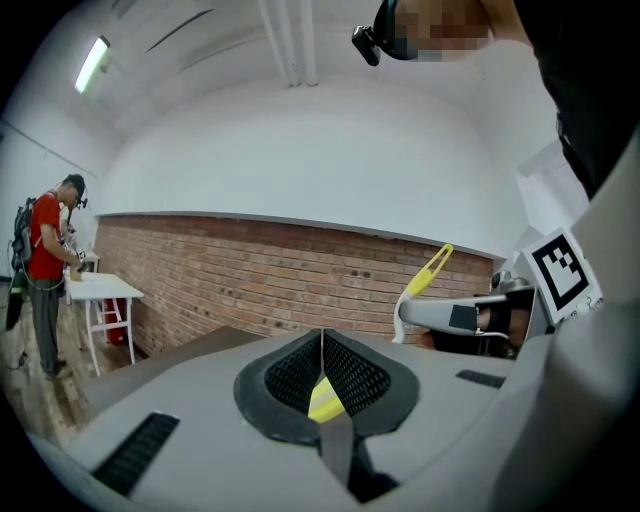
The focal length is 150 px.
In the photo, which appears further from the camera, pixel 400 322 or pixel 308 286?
pixel 308 286

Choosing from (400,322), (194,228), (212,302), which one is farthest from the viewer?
(194,228)

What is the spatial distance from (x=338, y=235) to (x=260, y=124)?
103.5cm

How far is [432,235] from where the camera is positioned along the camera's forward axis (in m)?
0.713

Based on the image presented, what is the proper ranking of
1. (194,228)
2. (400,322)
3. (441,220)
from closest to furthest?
(400,322), (441,220), (194,228)

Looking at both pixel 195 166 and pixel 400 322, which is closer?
pixel 400 322

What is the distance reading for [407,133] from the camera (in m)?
0.818

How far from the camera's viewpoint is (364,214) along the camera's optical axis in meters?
0.741

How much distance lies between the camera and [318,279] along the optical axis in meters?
0.840

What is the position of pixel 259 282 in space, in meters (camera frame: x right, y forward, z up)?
(-0.364, 0.850, -0.162)

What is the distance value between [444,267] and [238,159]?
1.528 meters

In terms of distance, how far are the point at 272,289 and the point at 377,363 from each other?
0.850 meters

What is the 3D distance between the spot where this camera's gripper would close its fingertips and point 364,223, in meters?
0.694

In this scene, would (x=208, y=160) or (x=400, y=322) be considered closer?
(x=400, y=322)

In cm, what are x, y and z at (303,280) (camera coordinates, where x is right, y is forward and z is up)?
(-9.8, 84.2, -14.3)

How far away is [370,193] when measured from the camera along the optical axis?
2.482 feet

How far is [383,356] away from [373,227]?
2.395ft

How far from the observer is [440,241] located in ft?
2.323

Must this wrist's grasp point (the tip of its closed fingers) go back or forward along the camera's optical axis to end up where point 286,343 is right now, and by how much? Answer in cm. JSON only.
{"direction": "back", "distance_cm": 2.7}

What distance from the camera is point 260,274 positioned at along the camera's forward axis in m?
0.857

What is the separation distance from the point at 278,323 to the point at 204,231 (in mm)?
828

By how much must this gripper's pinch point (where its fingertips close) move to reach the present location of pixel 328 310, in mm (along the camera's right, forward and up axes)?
(35, 700, -255)

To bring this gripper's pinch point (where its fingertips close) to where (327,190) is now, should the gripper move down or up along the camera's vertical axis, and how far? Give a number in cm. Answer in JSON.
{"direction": "up", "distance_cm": 40.2}

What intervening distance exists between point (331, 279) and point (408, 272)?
1.524 feet

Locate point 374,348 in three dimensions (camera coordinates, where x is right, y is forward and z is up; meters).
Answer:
(0.031, 0.076, -0.054)

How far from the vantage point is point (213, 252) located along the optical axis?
2.933 feet

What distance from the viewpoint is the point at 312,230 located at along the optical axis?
884 millimetres
